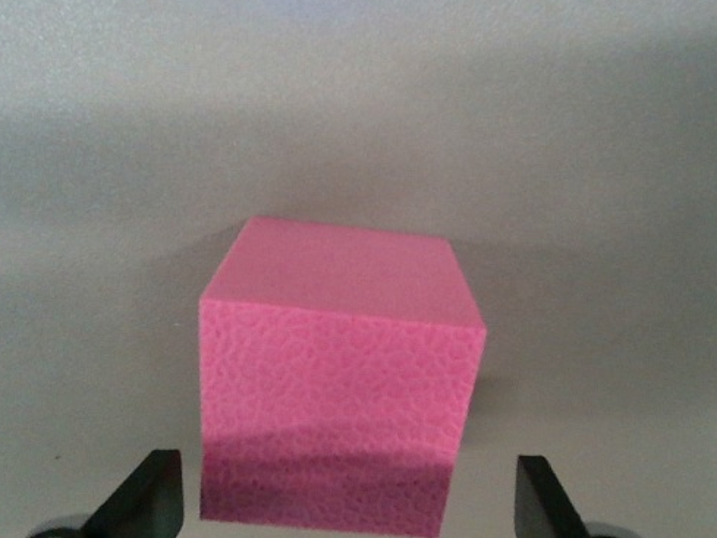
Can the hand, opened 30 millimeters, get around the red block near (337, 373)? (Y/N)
N.
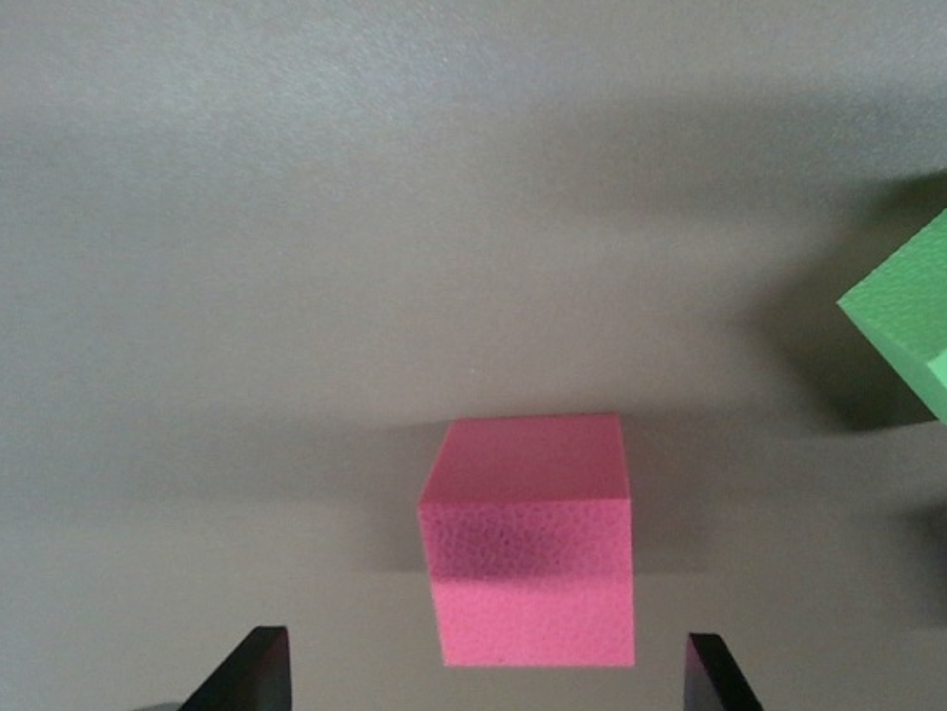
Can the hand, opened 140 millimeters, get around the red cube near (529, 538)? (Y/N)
Y.
